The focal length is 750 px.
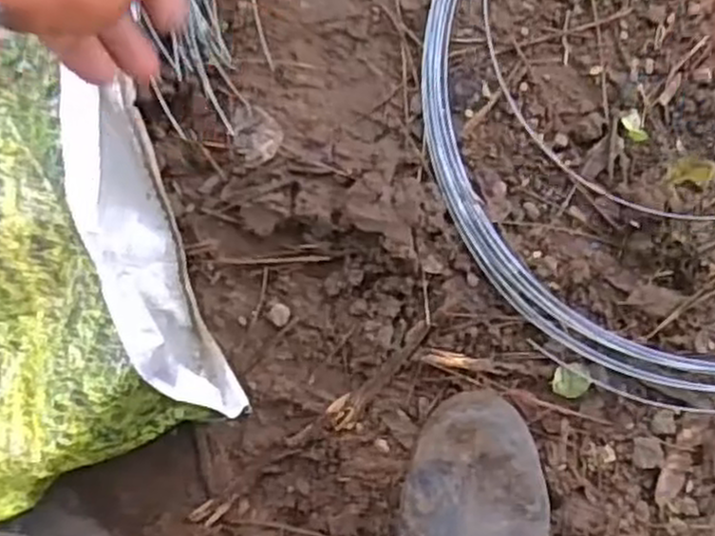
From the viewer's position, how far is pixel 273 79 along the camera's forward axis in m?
0.599

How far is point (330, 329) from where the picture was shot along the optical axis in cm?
60.8

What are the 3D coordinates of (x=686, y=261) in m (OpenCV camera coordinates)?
(0.257, -0.005, 0.548)

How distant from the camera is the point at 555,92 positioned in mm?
585

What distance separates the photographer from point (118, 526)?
0.622 meters

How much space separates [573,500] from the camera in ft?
1.843

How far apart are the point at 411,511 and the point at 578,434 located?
144 mm

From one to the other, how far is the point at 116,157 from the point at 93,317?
12.3cm

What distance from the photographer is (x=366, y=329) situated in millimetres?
590

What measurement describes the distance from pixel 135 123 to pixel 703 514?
0.521 metres

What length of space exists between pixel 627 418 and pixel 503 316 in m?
0.128

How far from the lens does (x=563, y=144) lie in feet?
1.907

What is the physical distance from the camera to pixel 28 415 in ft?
1.792

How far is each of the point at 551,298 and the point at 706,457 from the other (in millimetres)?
176

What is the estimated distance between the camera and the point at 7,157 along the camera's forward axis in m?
0.575

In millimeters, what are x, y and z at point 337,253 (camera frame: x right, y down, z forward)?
(-10, -10, 599)

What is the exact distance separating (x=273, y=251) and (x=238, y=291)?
4.1 centimetres

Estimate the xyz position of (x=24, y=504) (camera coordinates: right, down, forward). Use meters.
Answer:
(-0.220, 0.164, 0.568)
